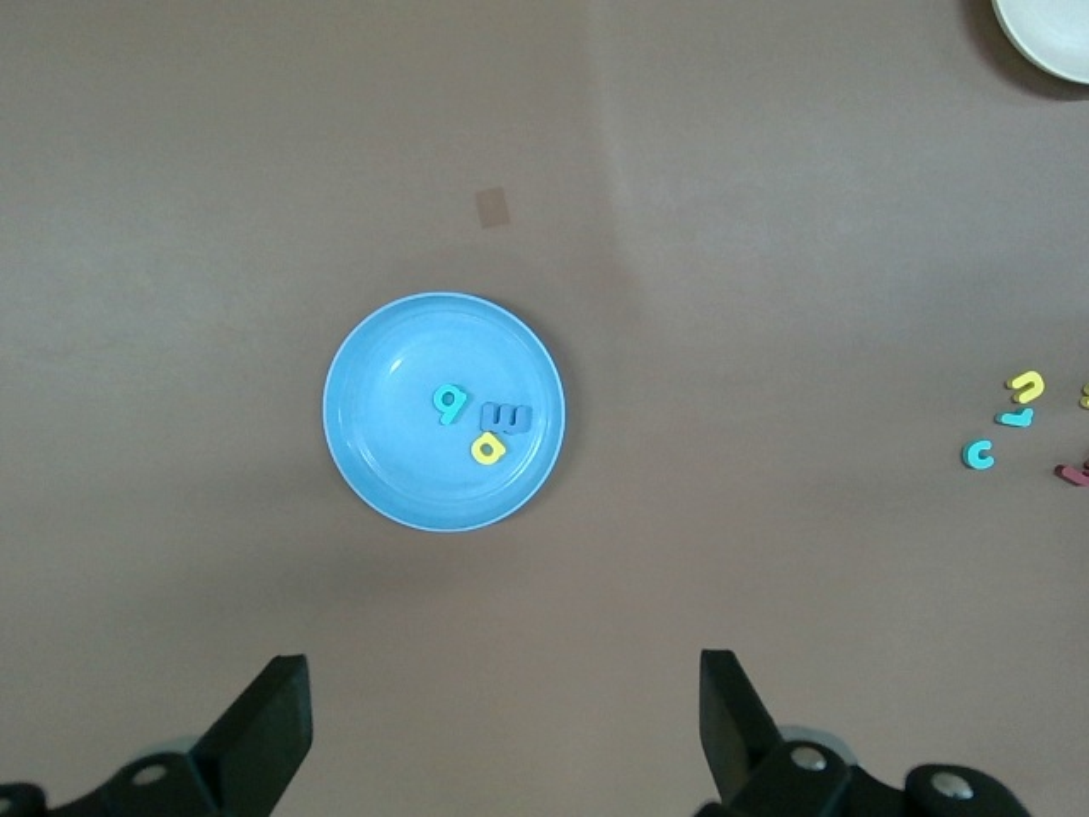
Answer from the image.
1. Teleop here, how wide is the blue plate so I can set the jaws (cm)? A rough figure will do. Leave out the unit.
20
